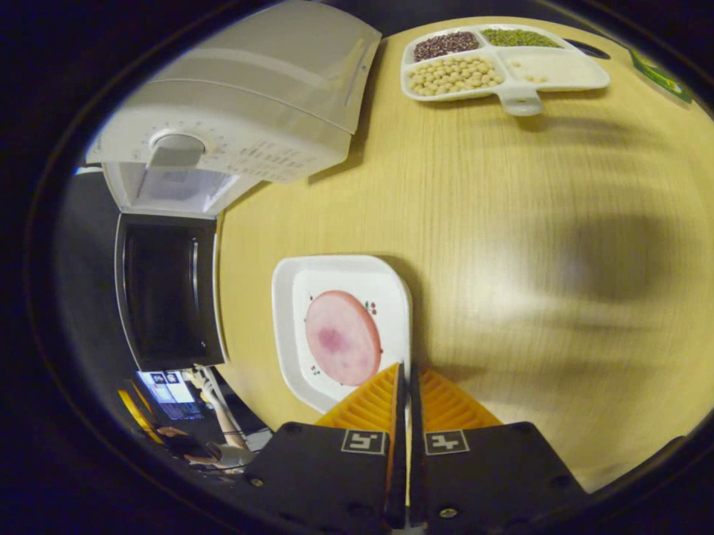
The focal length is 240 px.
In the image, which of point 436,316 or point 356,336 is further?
point 356,336

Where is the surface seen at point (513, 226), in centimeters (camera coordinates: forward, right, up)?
(9.9, 7.7, 2.5)

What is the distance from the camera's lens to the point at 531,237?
0.09 meters

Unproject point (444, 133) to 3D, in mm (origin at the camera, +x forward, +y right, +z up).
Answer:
(124, 51, 100)

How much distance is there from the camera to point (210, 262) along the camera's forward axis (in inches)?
17.39

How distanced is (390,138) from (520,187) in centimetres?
10.5

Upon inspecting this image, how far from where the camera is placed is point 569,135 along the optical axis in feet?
0.23

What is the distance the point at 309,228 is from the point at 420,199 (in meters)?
0.11

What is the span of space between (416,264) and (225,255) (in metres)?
0.39

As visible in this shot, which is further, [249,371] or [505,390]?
[249,371]

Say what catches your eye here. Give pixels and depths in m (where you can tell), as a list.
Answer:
- lit monitor [168, 385]
- light wooden table [521, 223]: 0.096 m

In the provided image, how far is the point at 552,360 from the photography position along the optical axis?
8.1 cm

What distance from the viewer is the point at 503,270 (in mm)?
103

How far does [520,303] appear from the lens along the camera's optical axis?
9.6cm

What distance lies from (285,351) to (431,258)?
0.583 feet

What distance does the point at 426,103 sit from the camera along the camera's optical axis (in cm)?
13.1

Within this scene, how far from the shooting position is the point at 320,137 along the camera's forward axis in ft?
0.46

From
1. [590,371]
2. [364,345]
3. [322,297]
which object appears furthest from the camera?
[322,297]
